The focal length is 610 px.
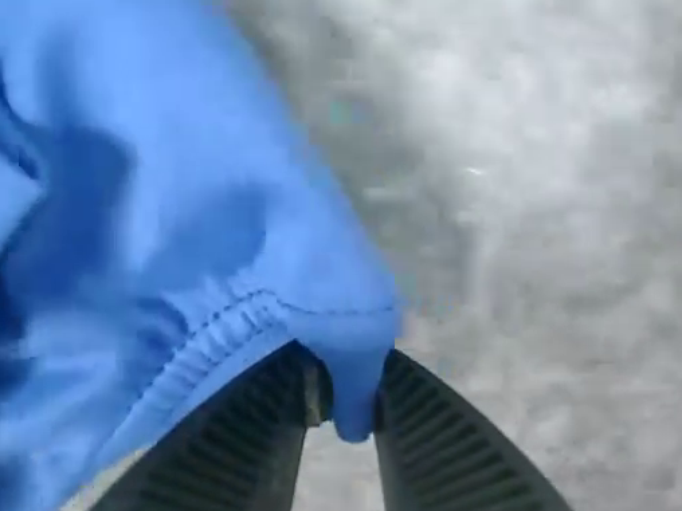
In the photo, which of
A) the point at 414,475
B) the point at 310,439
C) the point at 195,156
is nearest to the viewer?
the point at 414,475

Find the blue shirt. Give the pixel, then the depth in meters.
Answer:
(118,197), 0.120 meters

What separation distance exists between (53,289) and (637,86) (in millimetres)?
128

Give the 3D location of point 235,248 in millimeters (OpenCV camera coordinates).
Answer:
(-21, -1, 125)

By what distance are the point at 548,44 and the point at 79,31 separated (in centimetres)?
8.9

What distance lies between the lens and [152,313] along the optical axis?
0.130 meters

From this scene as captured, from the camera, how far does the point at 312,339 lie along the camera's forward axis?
124 mm

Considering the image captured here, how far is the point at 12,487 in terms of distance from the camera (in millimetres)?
142

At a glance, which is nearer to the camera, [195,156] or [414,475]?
[414,475]

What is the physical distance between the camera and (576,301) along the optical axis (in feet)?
0.468

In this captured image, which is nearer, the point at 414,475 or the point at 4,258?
the point at 414,475

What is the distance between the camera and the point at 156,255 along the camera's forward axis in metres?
0.125

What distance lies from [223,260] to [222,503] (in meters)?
0.053

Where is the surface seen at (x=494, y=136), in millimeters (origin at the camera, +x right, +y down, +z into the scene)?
(33, -25, 128)

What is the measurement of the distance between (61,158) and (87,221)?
1.3 cm

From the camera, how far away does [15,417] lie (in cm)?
13.7

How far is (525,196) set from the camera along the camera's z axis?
0.436 ft

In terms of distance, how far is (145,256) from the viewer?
4.90 inches
